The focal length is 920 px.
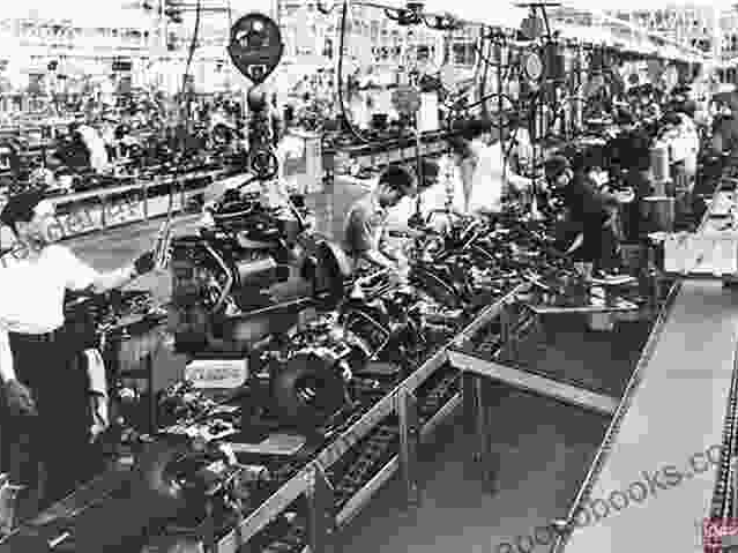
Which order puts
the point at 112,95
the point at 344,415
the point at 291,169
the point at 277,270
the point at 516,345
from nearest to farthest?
the point at 344,415 → the point at 277,270 → the point at 516,345 → the point at 291,169 → the point at 112,95

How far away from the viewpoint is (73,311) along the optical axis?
3772 mm

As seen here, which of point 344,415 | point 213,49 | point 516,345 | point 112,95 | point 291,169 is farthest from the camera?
point 112,95

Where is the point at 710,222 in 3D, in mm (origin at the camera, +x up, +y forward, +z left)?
(288, 4872, -1816)

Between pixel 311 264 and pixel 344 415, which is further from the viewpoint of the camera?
pixel 311 264

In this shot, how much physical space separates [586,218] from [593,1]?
8.34 ft

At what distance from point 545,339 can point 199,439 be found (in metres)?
3.83

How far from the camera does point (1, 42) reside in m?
9.40

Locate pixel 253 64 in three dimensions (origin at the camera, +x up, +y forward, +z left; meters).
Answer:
(1.04, 4.51, 0.57)

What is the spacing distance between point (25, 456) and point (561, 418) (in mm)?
2805

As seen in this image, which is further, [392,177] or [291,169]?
[291,169]

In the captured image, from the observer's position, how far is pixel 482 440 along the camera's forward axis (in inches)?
159

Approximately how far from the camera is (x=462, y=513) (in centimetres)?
389

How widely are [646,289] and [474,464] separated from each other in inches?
55.8

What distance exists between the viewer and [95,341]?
3822mm

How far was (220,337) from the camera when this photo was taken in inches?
159

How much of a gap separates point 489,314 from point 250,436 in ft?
5.66

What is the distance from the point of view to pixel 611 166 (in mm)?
8410

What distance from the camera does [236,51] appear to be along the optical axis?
14.8ft

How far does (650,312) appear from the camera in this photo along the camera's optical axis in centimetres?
463

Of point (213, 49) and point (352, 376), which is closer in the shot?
point (352, 376)

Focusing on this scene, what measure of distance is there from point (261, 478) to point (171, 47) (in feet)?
25.7

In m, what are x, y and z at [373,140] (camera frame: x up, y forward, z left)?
(2.27, 15.27, -0.08)
